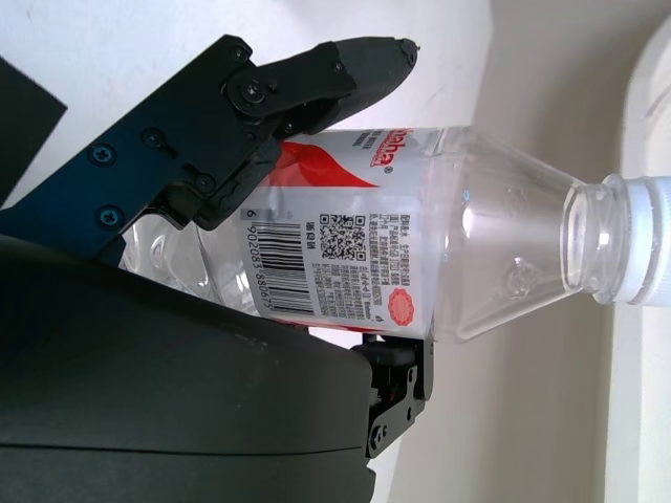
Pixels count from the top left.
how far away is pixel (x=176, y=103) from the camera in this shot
Roughly 3.0 inches.
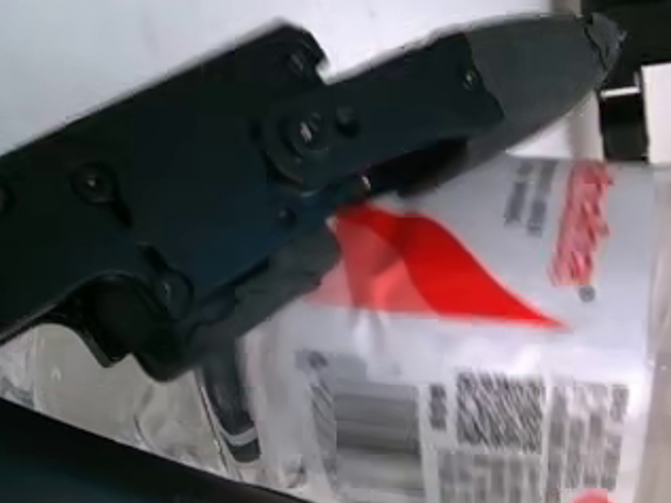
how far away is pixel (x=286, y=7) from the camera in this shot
Roughly 8.9 inches.
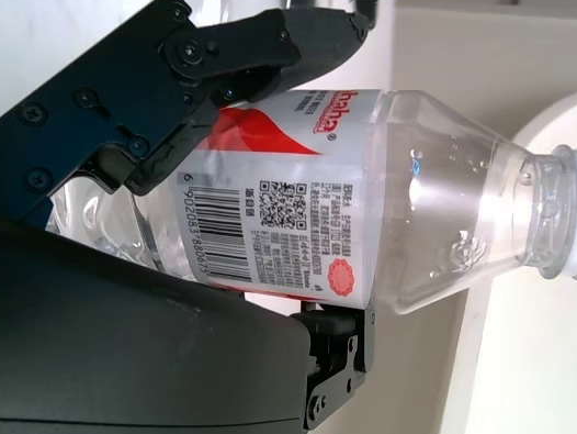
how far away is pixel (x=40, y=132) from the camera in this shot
Roughly 2.7 inches.
